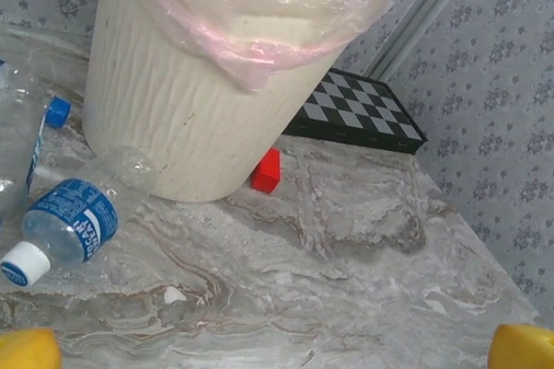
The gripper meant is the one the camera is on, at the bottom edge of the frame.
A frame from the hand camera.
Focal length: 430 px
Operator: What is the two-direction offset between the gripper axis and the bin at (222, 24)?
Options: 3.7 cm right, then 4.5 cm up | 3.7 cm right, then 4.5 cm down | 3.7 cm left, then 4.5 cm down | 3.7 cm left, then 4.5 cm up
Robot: 3.7 cm left, then 4.5 cm up
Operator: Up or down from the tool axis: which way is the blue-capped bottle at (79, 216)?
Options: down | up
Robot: down
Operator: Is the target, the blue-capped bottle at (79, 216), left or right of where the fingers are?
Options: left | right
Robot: left
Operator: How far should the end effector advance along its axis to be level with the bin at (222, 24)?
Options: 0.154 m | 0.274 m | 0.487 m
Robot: 0.274 m
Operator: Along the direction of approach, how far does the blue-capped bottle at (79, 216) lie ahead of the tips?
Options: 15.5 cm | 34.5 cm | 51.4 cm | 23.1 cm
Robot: 23.1 cm
